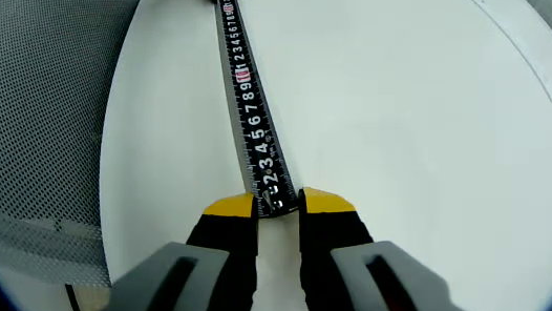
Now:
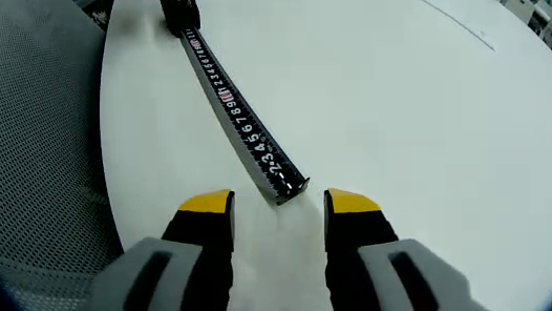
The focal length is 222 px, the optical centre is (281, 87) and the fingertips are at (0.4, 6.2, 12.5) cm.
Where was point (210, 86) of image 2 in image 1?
[228, 61]
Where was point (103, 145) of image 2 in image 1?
[108, 107]
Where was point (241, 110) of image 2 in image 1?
[255, 96]
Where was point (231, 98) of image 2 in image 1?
[247, 78]
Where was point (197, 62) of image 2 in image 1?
[223, 32]
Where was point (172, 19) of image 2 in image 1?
out of view
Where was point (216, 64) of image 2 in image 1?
[244, 37]
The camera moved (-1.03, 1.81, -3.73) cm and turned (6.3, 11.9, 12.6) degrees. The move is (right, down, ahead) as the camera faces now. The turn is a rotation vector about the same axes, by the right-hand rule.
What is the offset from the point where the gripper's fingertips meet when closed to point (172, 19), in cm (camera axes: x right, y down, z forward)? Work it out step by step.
Match in image 1: out of view, so can't triangulate
Depth ≈ 26.2 cm
Right of the camera ≈ -14.5 cm
Down from the camera ≈ -9.1 cm
From the fingertips = (right, down, depth) - fingertips = (-14.5, -9.1, 26.2) - (0.4, 6.2, 12.5) = (-14.9, -15.3, 13.7) cm
If I closed now, would that point be between the fingertips? no
